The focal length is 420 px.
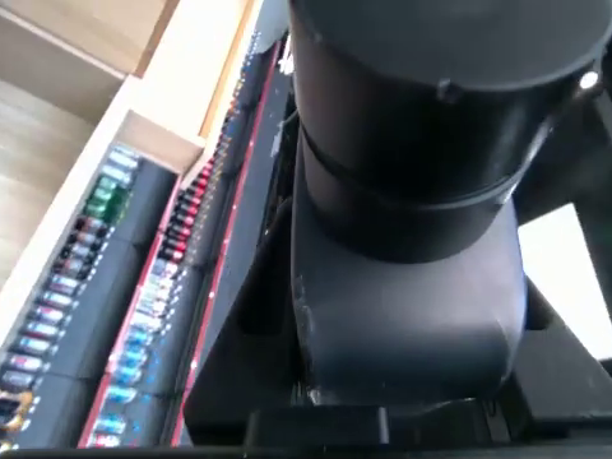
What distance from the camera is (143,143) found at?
942mm

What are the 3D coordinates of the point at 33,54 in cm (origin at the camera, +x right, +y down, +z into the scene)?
(-48.1, -31.2, 76.7)

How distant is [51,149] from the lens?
0.808m

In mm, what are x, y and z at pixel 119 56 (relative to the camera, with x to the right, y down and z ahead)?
(-337, -314, 775)

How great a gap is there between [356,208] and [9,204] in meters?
0.830

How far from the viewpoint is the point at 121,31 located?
733 millimetres

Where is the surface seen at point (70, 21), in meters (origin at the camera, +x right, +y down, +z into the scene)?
(-0.395, -0.352, 0.725)

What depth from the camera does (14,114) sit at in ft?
2.609

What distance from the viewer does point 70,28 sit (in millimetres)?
736

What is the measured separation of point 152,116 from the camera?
2.909ft

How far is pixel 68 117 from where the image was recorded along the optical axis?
85.7 cm

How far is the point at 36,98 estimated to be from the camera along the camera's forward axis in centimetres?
83.3

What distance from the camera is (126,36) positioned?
0.741 metres
